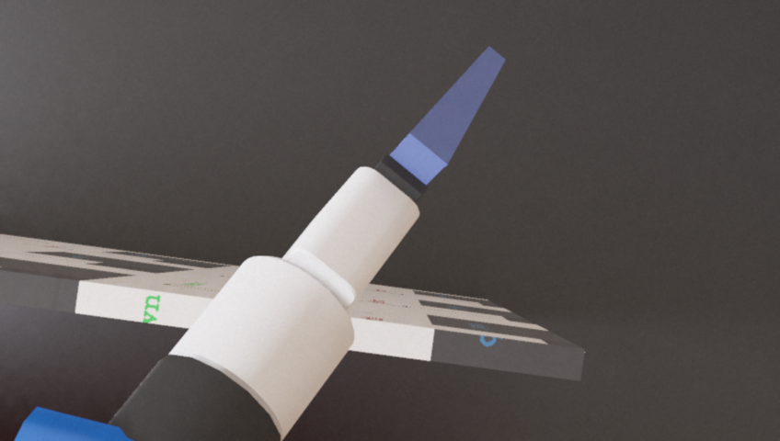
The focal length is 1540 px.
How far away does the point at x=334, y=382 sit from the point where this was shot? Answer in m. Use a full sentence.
The scene depth at the point at x=334, y=382 is 1.91 meters.
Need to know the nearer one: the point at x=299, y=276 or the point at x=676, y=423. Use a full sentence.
Of the point at x=299, y=276 and the point at x=676, y=423, nearest the camera position is the point at x=299, y=276.
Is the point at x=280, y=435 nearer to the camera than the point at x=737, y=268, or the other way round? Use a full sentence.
Measured from the camera, the closer of the point at x=737, y=268 and the point at x=280, y=435 is the point at x=280, y=435.
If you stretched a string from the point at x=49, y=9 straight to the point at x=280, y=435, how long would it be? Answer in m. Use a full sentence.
The segment joining the point at x=49, y=9 and the point at x=280, y=435 has a length of 1.37 meters.
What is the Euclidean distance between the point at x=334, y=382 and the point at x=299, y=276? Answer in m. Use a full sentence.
The direct distance between the point at x=334, y=382 and the point at x=299, y=276 works out to 1.26 meters.
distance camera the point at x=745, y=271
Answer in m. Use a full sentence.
Looking through the camera, the point at x=745, y=271 is about 1.91 meters away.
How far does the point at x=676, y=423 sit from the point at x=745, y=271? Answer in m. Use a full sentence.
A string stretched from the point at x=745, y=271 to the point at x=676, y=423 would measure 0.21 meters.
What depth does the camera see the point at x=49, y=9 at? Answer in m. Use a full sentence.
The estimated depth of the point at x=49, y=9 from the camera is 1.92 meters.
